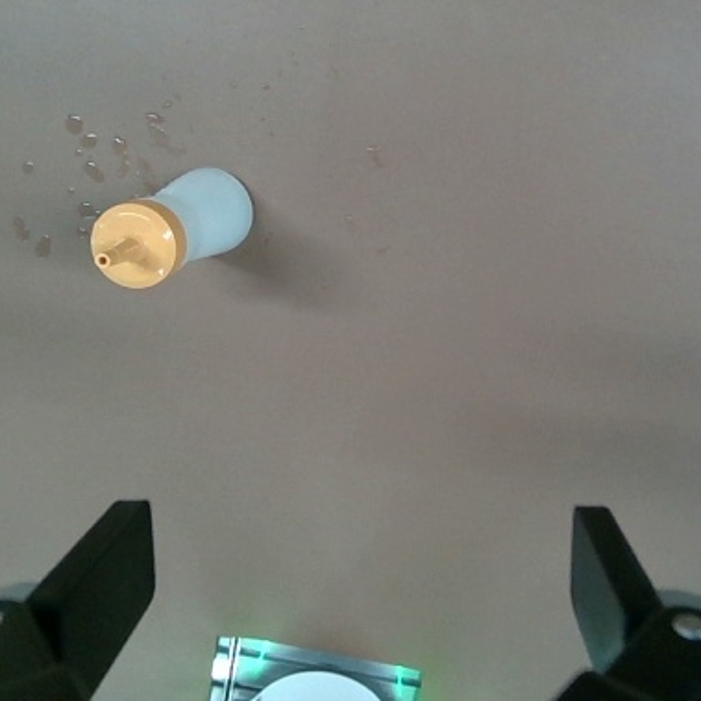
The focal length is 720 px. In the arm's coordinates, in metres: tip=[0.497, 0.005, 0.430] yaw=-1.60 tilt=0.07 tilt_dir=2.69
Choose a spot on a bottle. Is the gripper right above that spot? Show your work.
Bottle: at (198, 219)
Going straight down, the gripper lands at: (411, 239)
Error right in the image: about -0.140 m
Error up in the image: about 0.032 m
Image right, in the arm's axes = (cos(yaw), sin(yaw)) = (cos(-1.60), sin(-1.60)) = (-0.029, -1.000)
Image up, in the arm's axes = (-sin(yaw), cos(yaw)) = (1.000, -0.029)
Move = error right * image right + error up * image up = -0.140 * (-0.029, -1.000) + 0.032 * (1.000, -0.029) = (0.036, 0.139) m
New position = tip + move = (0.497, 0.005) + (0.036, 0.139) = (0.533, 0.144) m
Distance to move = sqrt(0.036^2 + 0.139^2) = 0.144 m
Lined up (within 0.02 m)? 0.144 >= 0.02, so no
